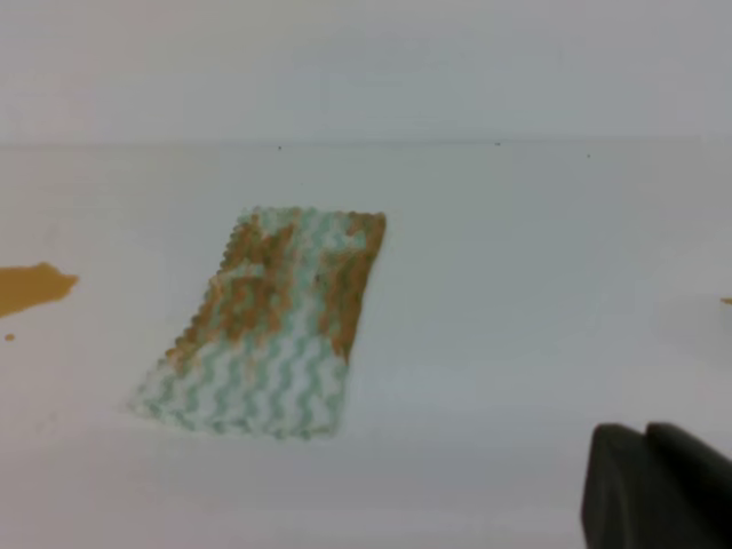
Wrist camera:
Estimate the distance from the camera to the stains near x=32, y=285. I need it in m. Just the number. 0.436
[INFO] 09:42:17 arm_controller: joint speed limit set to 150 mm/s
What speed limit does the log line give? The log gives a speed limit of 150 mm/s.
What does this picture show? It shows a stained, wavy-striped cloth on a white surface with brown marks nearby and part of a dark gripper in the corner.
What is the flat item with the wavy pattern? It looks like a cloth or rag.
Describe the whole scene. A white and pale green cloth with wavy stripes and brown stains lies on a white surface. There is a brown patch at the left edge and a small brown bit at the right edge. Dark gripper fingers show in the bottom right corner.
